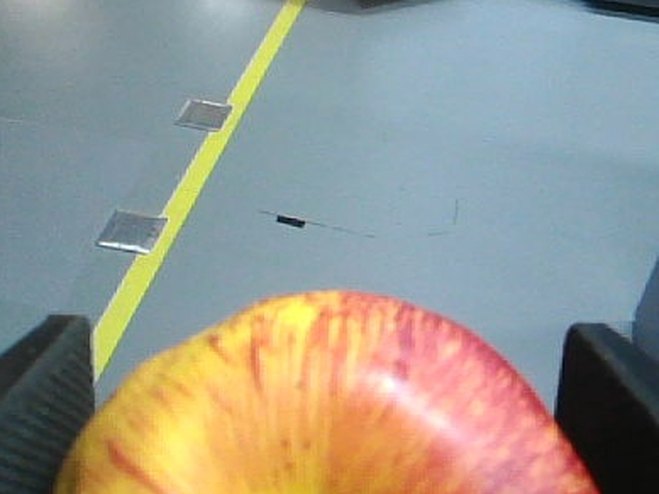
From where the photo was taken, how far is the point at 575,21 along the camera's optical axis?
8.282ft

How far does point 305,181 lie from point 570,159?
2.141 feet

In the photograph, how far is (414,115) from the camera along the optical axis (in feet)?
7.02

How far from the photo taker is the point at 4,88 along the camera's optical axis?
2166 mm

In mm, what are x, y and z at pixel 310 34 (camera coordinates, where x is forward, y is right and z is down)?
(2411, -55, -624)

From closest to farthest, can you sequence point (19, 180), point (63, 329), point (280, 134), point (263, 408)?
point (263, 408) < point (63, 329) < point (19, 180) < point (280, 134)

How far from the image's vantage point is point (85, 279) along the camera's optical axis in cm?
169.4

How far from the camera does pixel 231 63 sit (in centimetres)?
228.5

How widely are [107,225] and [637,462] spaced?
5.855ft

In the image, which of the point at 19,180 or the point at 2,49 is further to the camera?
the point at 2,49

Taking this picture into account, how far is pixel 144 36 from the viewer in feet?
7.79

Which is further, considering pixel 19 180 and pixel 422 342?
pixel 19 180

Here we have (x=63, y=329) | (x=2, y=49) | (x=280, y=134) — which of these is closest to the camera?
(x=63, y=329)

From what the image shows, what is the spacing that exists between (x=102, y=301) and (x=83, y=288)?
56mm

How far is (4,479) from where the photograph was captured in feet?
0.30

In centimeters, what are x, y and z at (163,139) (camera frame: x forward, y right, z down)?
(202.8, -40.6, -26.3)

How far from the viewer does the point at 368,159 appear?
2002 mm

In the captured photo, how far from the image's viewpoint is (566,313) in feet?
5.50

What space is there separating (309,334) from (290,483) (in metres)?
0.02

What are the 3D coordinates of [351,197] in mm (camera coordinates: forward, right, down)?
(1900, 50, -114)

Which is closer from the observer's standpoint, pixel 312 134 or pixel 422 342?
pixel 422 342

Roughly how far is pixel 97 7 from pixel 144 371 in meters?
2.59
